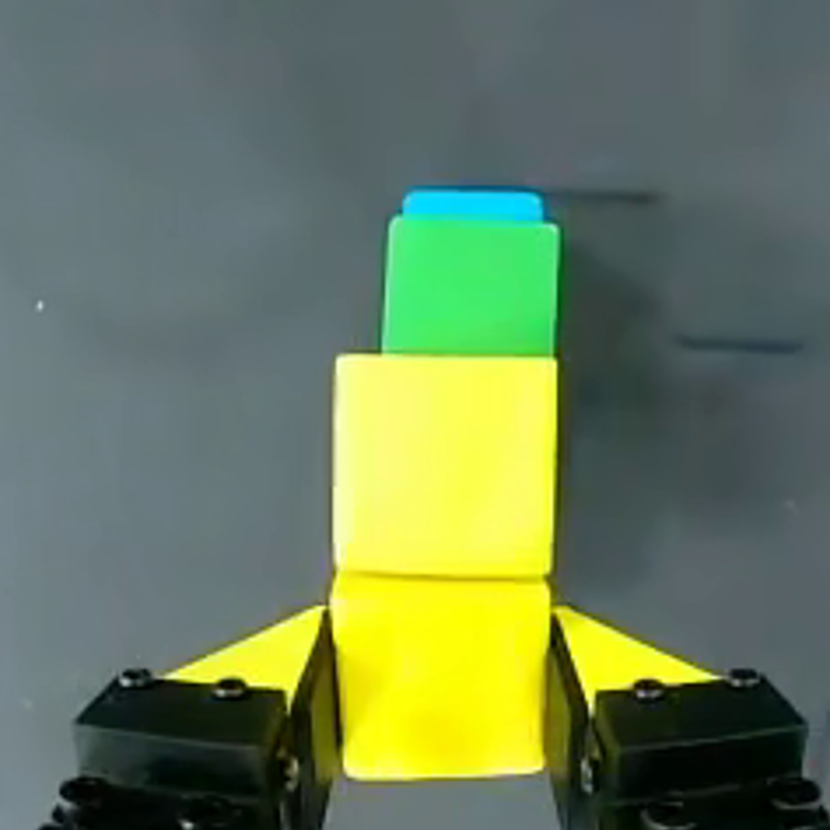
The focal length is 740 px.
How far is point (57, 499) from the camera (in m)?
0.193
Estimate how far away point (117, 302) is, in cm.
19.3
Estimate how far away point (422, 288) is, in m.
0.129
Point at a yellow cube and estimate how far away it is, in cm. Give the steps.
Location: (439, 436)
Edges: (334, 465), (555, 465)
Size in pixels = 555 - 334 = 221 px
Real size ~ 3.1 cm
Distance = focal length * real size / size in pixels = 740 * 3.1 / 221 = 10.4 cm
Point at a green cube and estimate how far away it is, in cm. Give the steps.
Location: (471, 288)
Edges: (388, 283), (556, 290)
Size in pixels = sqrt((556 - 388)**2 + (290 - 283)**2) = 168 px
Real size ~ 2.9 cm
Distance = focal length * real size / size in pixels = 740 * 2.9 / 168 = 12.8 cm
